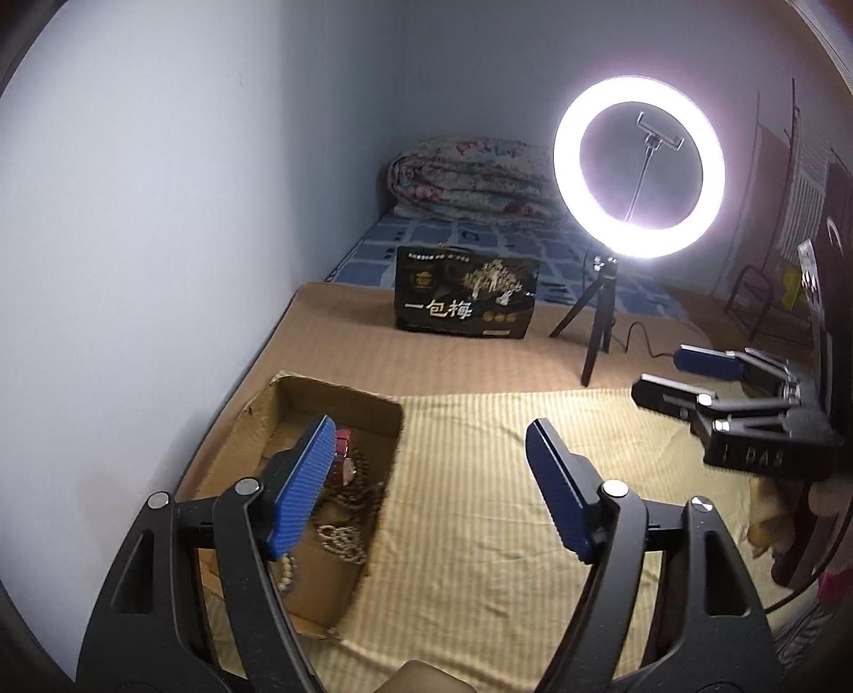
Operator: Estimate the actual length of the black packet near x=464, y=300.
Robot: about 23.7 centimetres
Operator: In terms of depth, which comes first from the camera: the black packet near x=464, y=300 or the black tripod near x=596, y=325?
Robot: the black tripod
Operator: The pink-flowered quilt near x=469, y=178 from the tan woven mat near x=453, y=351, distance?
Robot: about 80.6 centimetres
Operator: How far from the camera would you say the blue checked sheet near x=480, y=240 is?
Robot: about 101.8 centimetres
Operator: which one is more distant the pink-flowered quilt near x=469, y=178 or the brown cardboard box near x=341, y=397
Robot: the pink-flowered quilt
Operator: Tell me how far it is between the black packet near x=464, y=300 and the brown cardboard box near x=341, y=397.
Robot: about 27.0 centimetres
